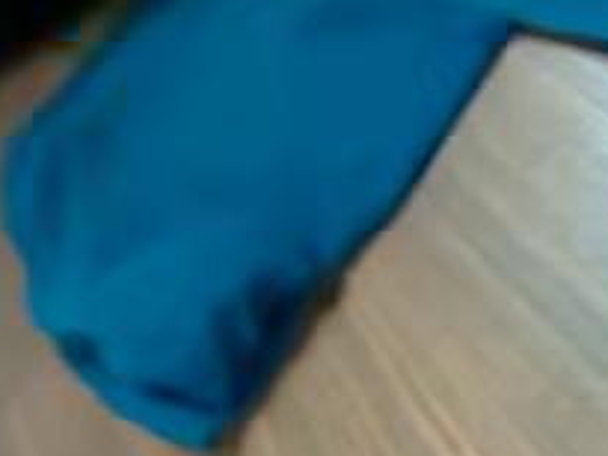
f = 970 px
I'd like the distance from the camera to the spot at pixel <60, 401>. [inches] 19.5
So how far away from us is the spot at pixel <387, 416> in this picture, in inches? 13.5
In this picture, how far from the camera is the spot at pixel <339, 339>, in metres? 0.369
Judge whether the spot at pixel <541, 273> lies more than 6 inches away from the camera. yes
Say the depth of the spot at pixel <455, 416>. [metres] 0.322
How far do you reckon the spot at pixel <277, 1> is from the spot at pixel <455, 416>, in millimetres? 205
